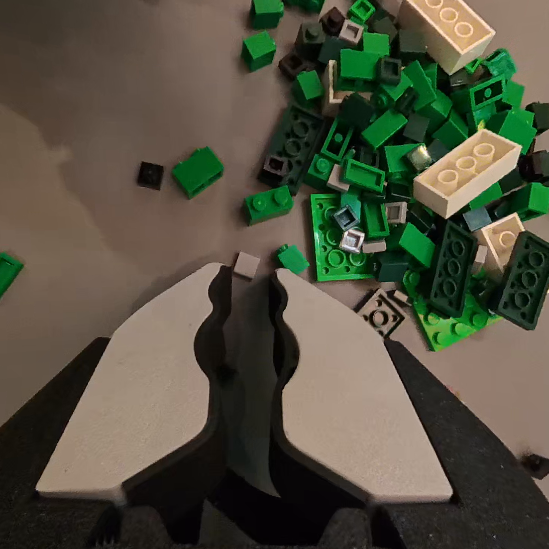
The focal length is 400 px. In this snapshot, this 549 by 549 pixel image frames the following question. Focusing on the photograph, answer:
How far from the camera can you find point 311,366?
0.09 meters

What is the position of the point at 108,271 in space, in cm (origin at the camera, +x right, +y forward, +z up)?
(-5.9, 13.8, 0.0)

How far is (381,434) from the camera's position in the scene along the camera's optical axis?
0.235ft

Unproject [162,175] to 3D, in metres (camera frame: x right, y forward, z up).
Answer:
(-0.041, 0.146, 0.035)

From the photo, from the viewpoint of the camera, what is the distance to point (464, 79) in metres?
0.17

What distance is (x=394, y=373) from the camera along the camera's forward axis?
0.09m

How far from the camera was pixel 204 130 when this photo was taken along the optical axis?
0.15 meters

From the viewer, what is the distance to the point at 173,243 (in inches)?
5.67

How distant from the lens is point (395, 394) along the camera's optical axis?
80 millimetres

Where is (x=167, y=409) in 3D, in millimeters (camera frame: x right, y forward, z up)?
(-21, 73, -26)

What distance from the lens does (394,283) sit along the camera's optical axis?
155 mm

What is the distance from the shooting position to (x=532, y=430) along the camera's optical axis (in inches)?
6.23
